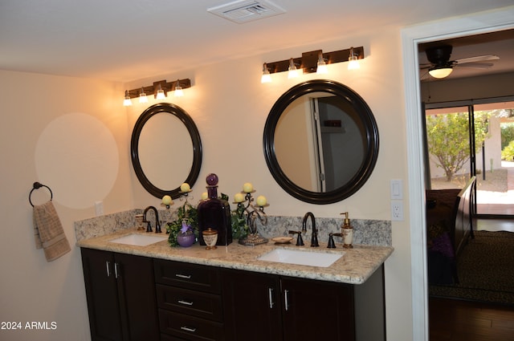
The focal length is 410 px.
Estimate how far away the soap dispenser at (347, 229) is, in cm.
252.3
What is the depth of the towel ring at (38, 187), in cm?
295.9
